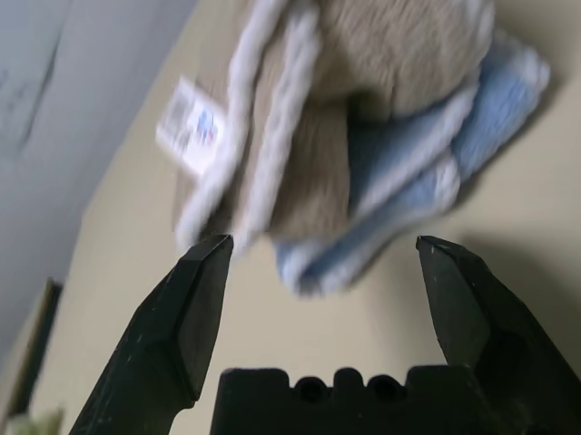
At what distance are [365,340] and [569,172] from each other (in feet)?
0.395

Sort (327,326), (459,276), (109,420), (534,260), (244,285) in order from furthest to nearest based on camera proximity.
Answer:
(244,285) → (327,326) → (534,260) → (459,276) → (109,420)

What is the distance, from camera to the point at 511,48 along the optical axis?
5.84 inches

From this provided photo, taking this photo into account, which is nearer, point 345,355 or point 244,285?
point 345,355

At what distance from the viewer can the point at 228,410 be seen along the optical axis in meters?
0.061

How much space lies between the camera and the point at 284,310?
0.244 meters

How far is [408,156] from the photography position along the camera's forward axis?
6.03 inches

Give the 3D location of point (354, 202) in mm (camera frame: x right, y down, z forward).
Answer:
(32, -7, 165)

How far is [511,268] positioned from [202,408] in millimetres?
227

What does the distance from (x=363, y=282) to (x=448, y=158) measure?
0.273 ft

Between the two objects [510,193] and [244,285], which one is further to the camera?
[244,285]

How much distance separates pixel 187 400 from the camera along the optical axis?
0.292ft

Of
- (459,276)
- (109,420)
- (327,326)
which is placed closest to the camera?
(109,420)

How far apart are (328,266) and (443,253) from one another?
9.2 centimetres

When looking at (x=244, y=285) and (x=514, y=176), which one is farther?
(x=244, y=285)

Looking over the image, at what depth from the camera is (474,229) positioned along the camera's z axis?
0.168 m

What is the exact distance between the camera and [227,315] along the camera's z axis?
290 millimetres

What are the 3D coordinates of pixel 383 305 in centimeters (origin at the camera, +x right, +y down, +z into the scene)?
(5.2, 4.6, 18.8)

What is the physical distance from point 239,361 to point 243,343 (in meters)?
0.012

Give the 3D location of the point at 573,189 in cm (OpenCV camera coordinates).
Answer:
(11.8, -1.2, 14.4)

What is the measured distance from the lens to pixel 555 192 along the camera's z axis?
148 millimetres

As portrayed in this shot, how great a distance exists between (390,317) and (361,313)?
1.9cm

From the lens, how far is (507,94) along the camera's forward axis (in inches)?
5.78
